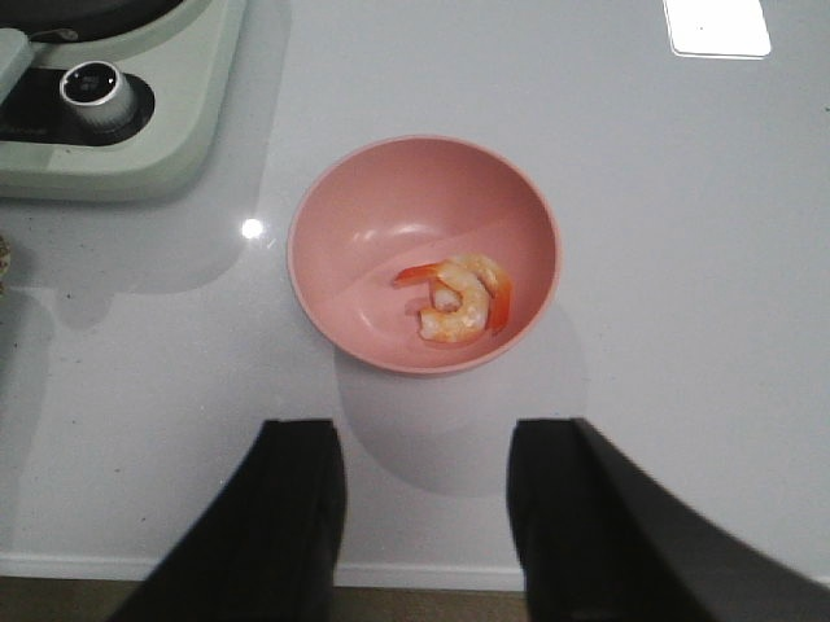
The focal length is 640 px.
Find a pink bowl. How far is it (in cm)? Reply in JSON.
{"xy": [405, 201], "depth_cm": 36.6}
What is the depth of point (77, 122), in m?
0.340
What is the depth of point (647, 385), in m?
0.346
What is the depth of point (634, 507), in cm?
8.3
